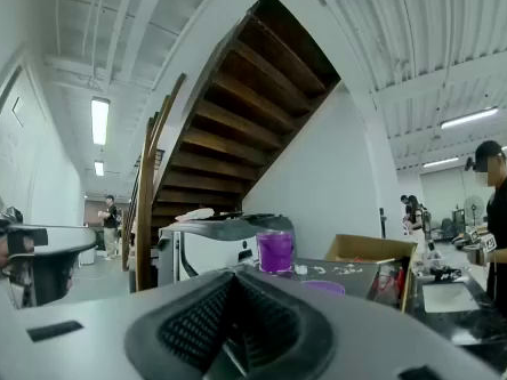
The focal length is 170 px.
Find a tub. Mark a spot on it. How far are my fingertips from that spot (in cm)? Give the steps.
Where the fingertips would meet: pixel (224, 267), depth ≈ 10.7 cm
Tub: pixel (274, 251), depth ≈ 68.9 cm
Forward = object depth − fingertip depth = 68.9 − 10.7 = 58.2 cm
Right of the fingertips ≈ 17.4 cm
Down from the fingertips ≈ 21.9 cm
Distance = √(forward² + right² + down²) = √(58.2² + 17.4² + 21.9²) = 64.6 cm
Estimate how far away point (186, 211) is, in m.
2.271
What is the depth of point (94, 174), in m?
3.837
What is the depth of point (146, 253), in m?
1.693
